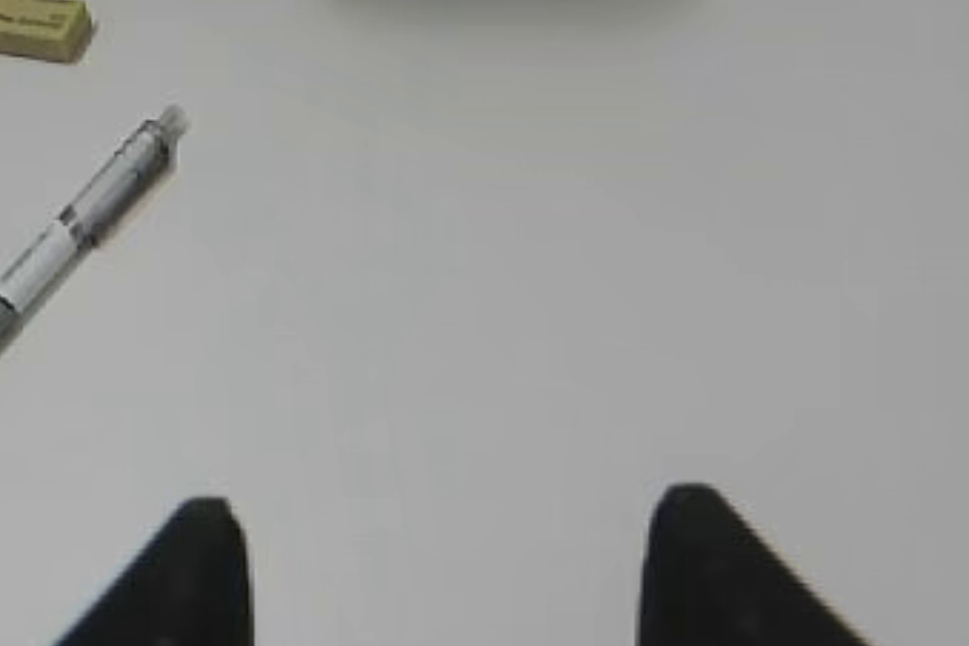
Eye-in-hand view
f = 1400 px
By how much, and which way, is the eraser at <21, 27> off to the side of the gripper, in cm?
left: 14.2 cm
Along the approach direction, how far is the eraser at <21, 27> past the fingertips, in cm?
39.0 cm
